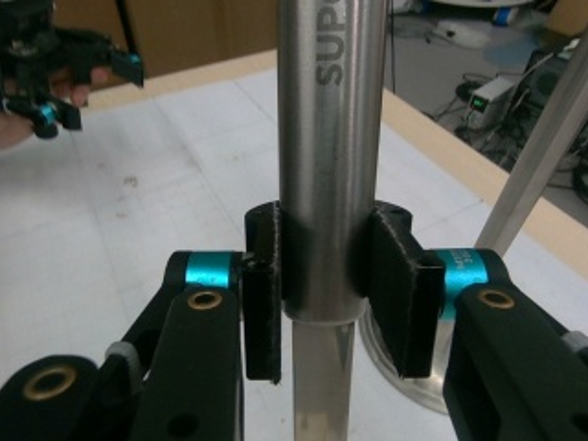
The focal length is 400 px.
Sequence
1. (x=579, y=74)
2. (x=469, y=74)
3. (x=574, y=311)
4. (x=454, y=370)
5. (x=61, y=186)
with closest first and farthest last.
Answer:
(x=454, y=370) → (x=579, y=74) → (x=574, y=311) → (x=61, y=186) → (x=469, y=74)

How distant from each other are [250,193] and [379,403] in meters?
0.252

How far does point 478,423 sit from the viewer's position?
0.066m

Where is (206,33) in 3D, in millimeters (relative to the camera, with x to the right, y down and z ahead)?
(-415, -884, 1873)

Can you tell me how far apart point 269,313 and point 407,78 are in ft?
7.096

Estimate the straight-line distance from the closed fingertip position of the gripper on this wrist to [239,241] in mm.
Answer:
293

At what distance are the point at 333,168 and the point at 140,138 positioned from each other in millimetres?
490

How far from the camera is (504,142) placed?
62.86 inches

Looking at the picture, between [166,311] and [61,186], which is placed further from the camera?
[61,186]

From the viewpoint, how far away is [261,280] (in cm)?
7.5

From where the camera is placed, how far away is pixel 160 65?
1.849 meters

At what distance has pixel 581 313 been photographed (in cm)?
35.0

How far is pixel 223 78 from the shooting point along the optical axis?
0.671 metres

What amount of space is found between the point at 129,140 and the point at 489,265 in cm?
51.8

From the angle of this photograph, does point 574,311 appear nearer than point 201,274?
No

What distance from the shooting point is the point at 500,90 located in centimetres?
160.0

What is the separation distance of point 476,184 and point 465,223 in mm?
70

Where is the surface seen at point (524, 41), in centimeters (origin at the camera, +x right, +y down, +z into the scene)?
(132.8, -103.4, 232.4)

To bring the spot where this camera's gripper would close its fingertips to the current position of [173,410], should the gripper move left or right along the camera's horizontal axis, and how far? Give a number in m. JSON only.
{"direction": "left", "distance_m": 0.019}

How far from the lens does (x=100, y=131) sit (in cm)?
53.1

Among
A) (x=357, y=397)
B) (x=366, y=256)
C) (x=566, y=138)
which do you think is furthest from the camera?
(x=357, y=397)

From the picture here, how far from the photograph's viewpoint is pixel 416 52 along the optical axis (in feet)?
7.324

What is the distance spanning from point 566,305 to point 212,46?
6.326 ft

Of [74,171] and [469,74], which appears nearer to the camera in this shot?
[74,171]

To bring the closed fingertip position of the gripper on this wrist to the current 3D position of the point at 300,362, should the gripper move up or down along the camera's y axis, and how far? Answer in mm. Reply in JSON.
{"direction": "down", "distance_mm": 37}

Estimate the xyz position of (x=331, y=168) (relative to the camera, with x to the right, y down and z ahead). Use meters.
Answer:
(0.008, -0.012, 0.089)

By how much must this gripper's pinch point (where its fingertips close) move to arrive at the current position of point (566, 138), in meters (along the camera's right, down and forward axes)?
(0.128, -0.047, 0.086)
